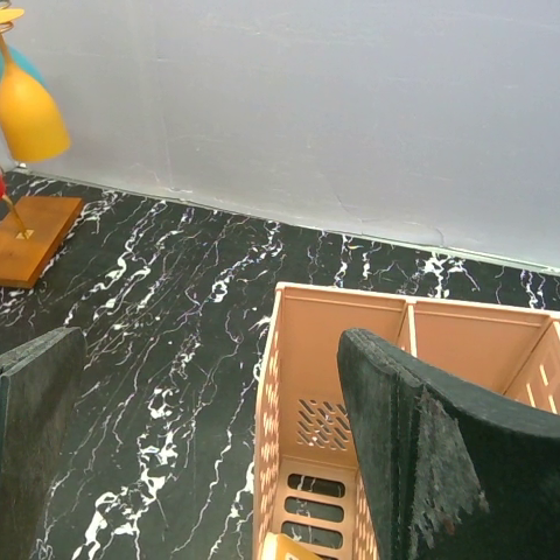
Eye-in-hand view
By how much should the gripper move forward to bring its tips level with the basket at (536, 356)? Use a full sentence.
Counting only the direction the gripper points, the basket at (536, 356) is ahead of the jaw tips by 5.6 cm.

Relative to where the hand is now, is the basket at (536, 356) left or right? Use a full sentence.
Relative to the gripper, the basket at (536, 356) is on the right.

